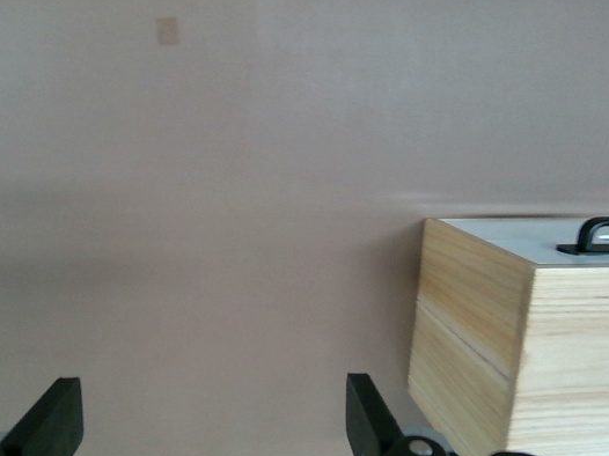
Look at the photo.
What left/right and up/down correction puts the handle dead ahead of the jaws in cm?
34.0 right, 0.7 up
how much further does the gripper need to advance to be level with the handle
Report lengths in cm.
27.1
